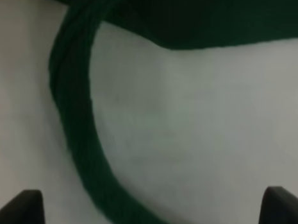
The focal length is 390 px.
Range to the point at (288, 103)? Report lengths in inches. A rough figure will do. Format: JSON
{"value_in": 9}
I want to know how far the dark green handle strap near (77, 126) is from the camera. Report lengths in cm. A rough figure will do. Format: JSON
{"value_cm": 21}
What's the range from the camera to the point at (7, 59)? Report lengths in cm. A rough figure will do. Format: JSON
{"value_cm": 21}
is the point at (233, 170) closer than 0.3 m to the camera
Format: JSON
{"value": true}
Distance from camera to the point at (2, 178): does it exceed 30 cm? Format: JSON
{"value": false}
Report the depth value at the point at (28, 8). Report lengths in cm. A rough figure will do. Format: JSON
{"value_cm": 20}
